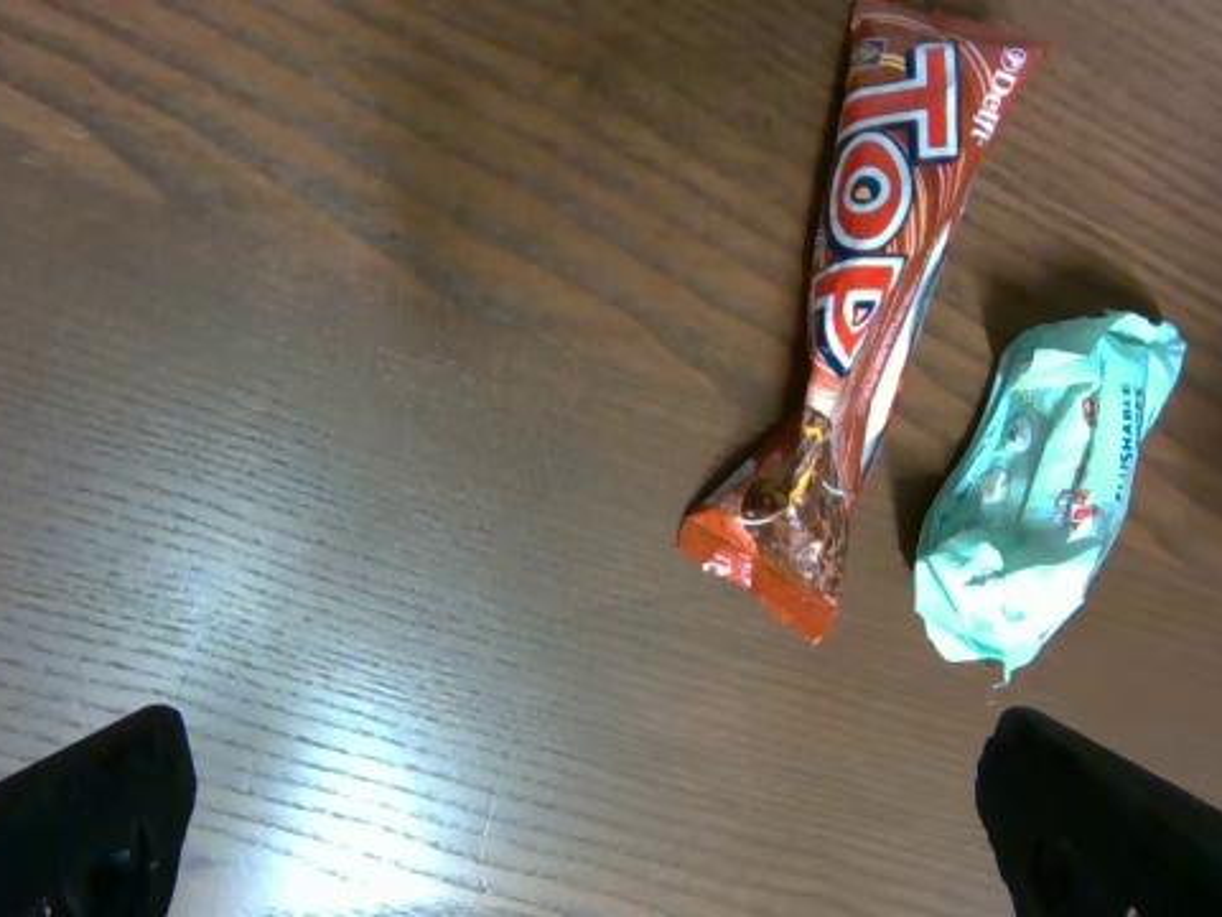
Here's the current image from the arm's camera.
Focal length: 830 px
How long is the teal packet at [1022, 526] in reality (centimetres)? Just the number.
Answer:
11.3
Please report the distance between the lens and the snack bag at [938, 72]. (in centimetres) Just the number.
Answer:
21.4
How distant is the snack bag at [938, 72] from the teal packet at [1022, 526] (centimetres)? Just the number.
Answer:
12.9
